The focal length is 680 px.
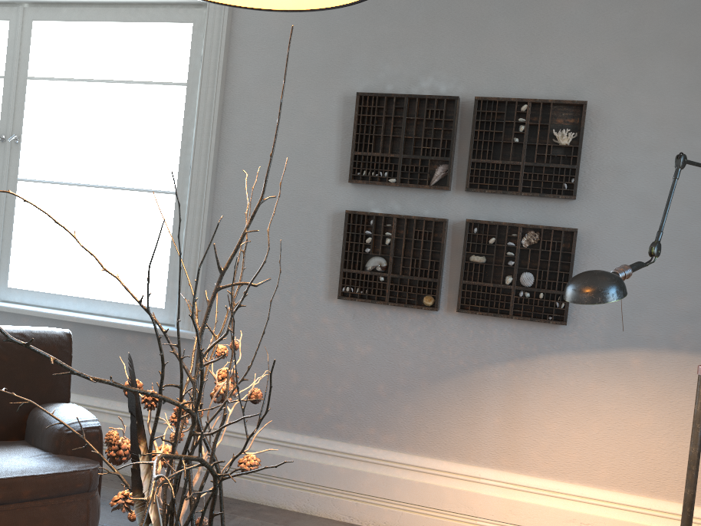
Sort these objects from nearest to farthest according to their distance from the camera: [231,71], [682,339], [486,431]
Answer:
[682,339] → [486,431] → [231,71]

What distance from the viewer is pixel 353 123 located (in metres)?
3.21

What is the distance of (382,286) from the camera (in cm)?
311

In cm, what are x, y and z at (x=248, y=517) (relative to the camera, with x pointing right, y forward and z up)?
(-46, 307, -116)

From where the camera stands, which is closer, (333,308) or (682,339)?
(682,339)

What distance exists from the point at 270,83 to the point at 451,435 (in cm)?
187

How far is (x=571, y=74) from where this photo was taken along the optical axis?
2.97 metres

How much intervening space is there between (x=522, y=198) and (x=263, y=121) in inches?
50.7

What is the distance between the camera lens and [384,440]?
10.3 feet

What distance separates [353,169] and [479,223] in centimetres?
63

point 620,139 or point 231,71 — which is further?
point 231,71

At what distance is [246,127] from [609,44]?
5.54ft

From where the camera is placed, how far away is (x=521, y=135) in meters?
3.00

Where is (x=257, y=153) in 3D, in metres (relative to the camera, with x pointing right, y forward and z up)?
(-0.46, 3.33, 0.53)

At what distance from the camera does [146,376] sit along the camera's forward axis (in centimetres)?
346

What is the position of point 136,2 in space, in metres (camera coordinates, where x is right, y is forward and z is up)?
(-1.12, 3.54, 1.36)

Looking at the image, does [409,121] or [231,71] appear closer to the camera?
[409,121]

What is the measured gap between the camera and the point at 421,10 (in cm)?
314

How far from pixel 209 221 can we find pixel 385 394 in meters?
1.21

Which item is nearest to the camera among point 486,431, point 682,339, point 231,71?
point 682,339

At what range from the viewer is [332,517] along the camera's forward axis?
3.16 meters

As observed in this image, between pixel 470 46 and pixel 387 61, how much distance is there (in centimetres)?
38

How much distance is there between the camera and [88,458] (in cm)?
233
